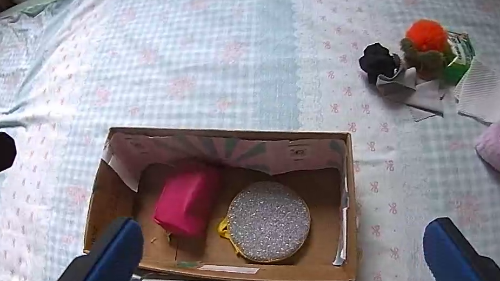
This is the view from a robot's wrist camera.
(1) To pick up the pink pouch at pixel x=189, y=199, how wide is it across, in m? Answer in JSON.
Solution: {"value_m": 0.074}
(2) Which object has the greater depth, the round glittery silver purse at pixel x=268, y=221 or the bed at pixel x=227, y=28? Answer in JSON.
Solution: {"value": "bed"}
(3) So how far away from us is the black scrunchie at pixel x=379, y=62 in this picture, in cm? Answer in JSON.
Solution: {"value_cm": 47.0}
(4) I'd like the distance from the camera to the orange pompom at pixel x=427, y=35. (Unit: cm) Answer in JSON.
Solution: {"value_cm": 46.9}
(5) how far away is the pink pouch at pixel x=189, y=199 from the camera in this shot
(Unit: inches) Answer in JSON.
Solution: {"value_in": 16.0}
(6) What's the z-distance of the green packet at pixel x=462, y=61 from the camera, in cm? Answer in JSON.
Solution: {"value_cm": 46.8}
